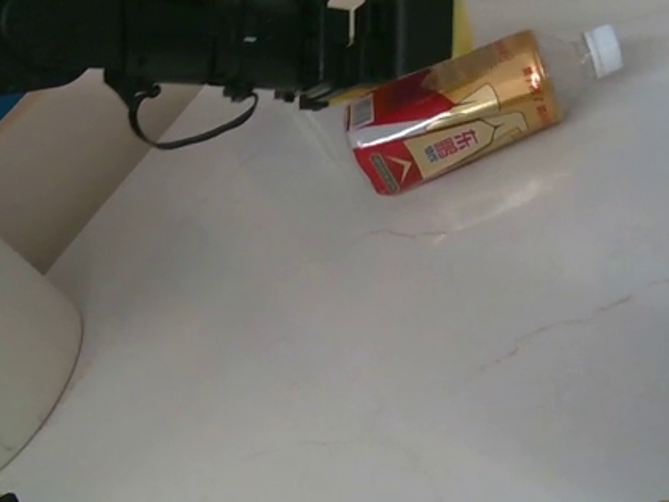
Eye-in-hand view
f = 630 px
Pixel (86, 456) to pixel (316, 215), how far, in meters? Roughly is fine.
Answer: 0.26 meters
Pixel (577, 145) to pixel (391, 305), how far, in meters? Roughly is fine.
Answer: 0.16 meters
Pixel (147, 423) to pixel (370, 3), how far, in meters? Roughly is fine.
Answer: 0.32 meters
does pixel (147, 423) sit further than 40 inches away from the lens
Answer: nope
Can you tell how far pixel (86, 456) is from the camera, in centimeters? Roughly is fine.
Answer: 46 centimeters
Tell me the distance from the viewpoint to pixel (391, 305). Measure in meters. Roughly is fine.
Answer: 0.41 meters
